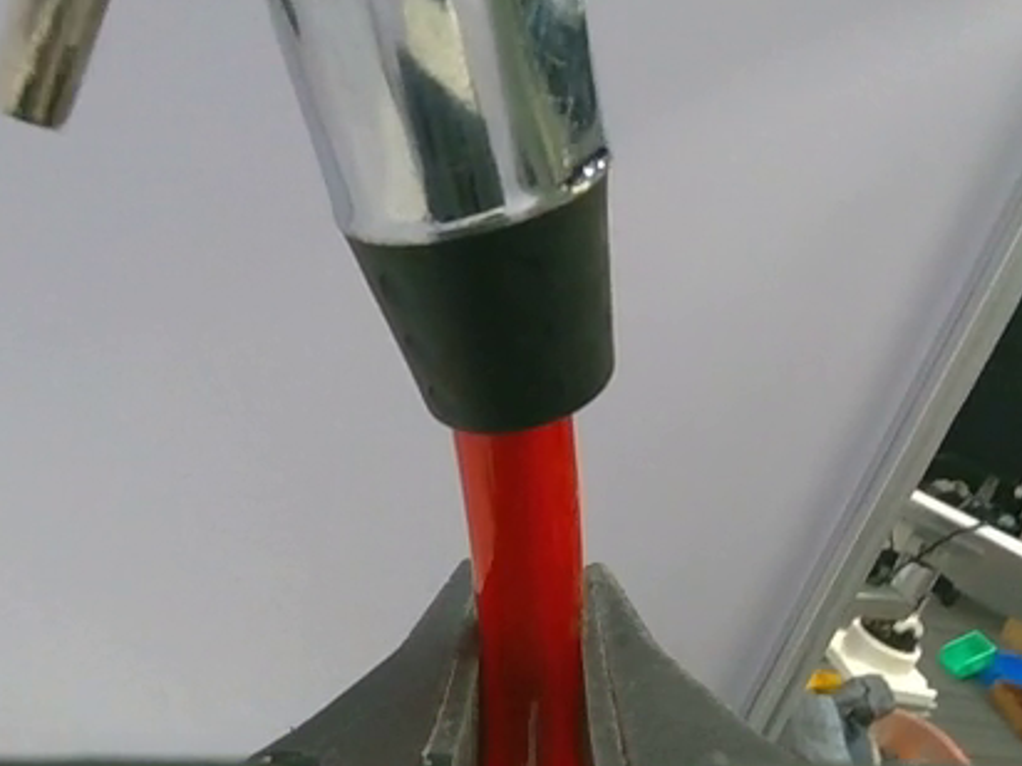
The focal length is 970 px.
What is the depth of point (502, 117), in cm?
7.0
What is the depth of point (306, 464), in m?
0.667
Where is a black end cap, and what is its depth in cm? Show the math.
Location: (502, 316)
Opposite edges: (399, 342), (609, 294)
Span in the image = √((609 − 399)² + (342 − 294)²) = 215 px
Actual span ≈ 1.9 cm
Depth = focal length × actual span / span in the image = 970 × 1.9 / 215 = 8.6 cm
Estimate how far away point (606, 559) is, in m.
0.760
